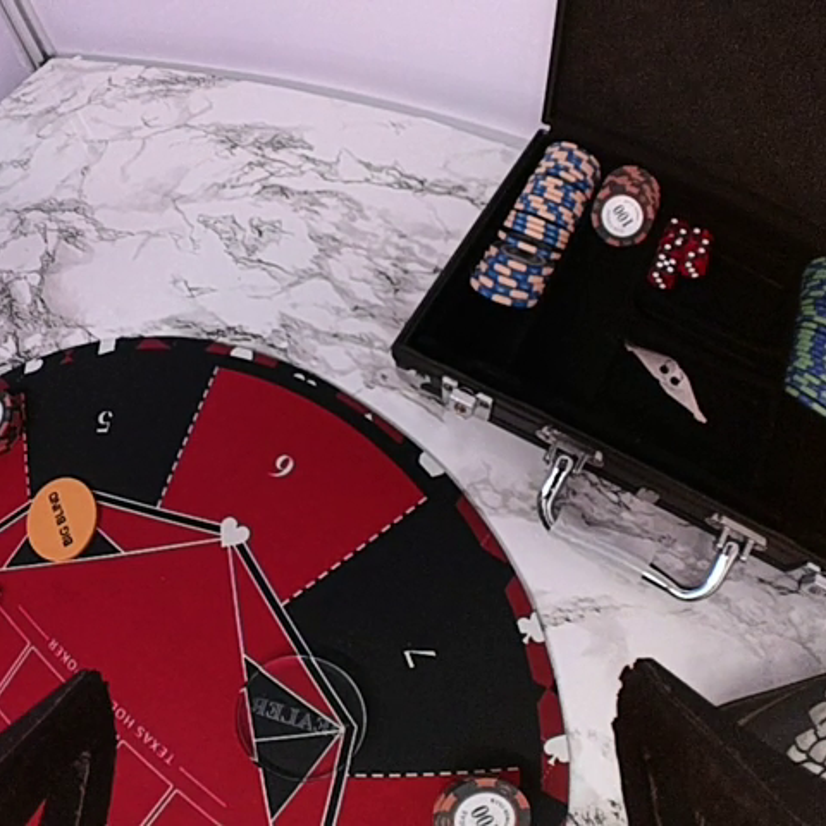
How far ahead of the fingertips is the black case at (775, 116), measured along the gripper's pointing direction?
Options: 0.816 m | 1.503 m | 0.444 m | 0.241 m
0.241 m

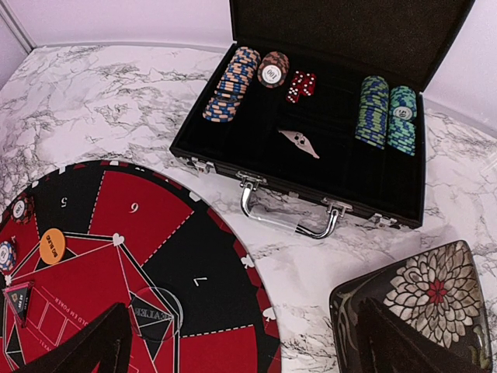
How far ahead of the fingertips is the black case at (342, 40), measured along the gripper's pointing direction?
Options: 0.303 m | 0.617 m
0.303 m

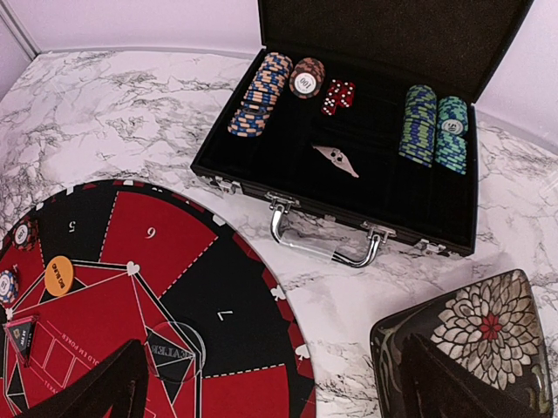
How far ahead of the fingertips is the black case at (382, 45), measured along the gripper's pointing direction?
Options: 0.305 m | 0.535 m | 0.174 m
0.305 m

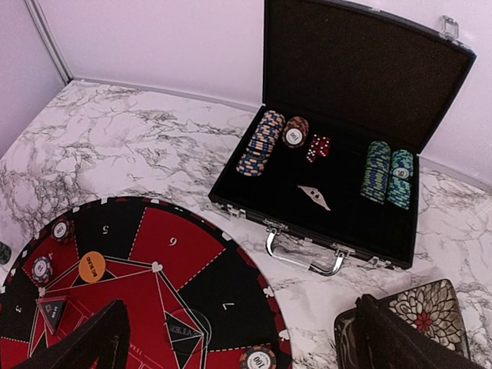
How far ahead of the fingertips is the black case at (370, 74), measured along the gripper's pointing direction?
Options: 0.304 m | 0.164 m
0.304 m

